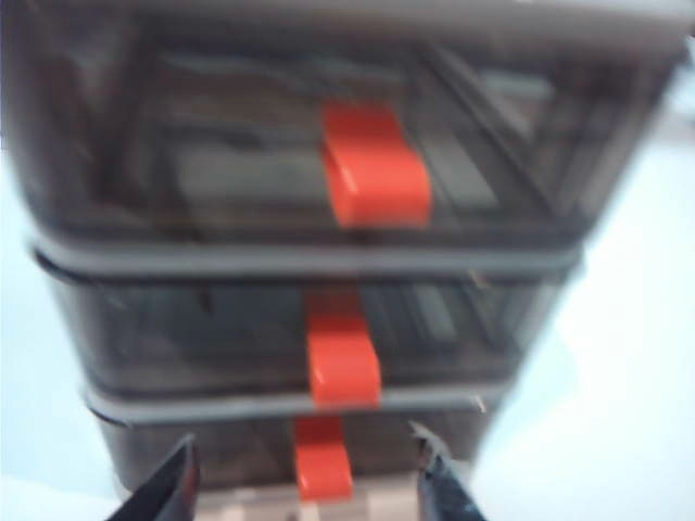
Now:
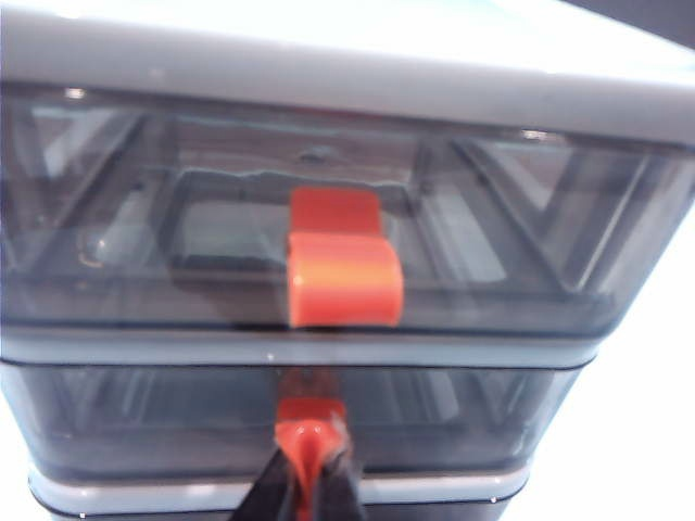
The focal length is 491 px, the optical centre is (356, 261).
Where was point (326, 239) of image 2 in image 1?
[356, 148]
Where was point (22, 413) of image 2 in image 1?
[84, 314]
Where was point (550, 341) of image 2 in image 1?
[535, 247]
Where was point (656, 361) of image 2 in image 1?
[627, 298]
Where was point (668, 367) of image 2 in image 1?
[637, 303]
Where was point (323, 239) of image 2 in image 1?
[354, 148]
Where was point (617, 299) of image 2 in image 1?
[592, 209]
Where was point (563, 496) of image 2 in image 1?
[542, 408]
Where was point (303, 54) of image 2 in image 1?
out of view
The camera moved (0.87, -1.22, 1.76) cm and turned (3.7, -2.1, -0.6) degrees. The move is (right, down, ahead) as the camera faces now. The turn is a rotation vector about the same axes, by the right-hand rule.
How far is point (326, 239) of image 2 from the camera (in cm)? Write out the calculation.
In image 1: (356, 148)
Lens distortion: small
Corrected for the turn = (356, 148) rotated by (-3.7, 2.1, 0.6) degrees = (375, 181)
Parallax in y = 181 - 239 = -58 px
Pixels from centre = 181 - 261 = -80 px
Depth = (focal length · move down - pixels from centre · move ahead) / parallax = (491 · (-1.22) - (-80) · 1.76) / (-58) = (-599.02 - (-140.8)) / (-58) = -458.22 / (-58) = 7.9 cm
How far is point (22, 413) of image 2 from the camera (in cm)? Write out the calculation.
In image 1: (84, 314)
Lens distortion: small
Corrected for the turn = (84, 314) rotated by (-3.7, 2.1, 0.6) degrees = (104, 342)
Parallax in x = 104 - 22 = 82 px
Pixels from centre = 104 - 356 = -252 px
Depth = (focal length · move right - pixels from centre · move ahead) / parallax = (491 · 0.87 - (-252) · 1.76) / 82 = (427.17 - (-443.52)) / 82 = 870.69 / 82 = 10.6 cm
